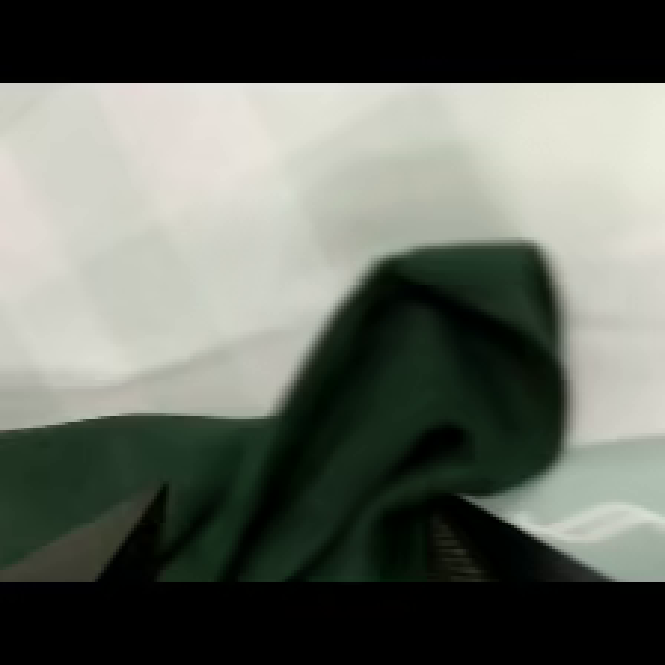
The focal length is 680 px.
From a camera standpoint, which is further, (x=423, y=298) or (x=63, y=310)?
(x=63, y=310)

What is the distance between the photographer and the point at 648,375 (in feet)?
0.49

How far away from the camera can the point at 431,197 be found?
154 mm

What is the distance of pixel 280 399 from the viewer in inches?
8.01

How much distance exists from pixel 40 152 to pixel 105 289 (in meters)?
0.04

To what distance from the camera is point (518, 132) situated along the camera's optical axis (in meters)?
0.14

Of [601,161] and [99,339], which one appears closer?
[601,161]

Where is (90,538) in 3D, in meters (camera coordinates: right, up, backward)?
(-0.044, -0.038, -0.152)

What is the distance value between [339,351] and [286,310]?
0.02 m

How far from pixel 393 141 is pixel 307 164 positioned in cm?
2.3

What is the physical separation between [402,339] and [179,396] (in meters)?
0.09

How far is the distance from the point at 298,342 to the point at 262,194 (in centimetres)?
4.2

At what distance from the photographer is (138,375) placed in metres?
0.23

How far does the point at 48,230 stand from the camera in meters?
0.22

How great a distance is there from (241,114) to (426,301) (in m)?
0.07

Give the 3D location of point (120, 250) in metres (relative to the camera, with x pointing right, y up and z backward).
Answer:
(-0.052, 0.037, -0.209)

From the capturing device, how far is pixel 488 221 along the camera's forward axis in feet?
0.49

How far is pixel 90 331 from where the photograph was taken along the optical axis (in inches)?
9.16

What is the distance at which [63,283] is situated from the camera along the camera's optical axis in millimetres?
229

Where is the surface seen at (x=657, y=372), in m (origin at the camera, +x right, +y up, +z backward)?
(0.080, -0.001, -0.148)

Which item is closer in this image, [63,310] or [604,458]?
[604,458]
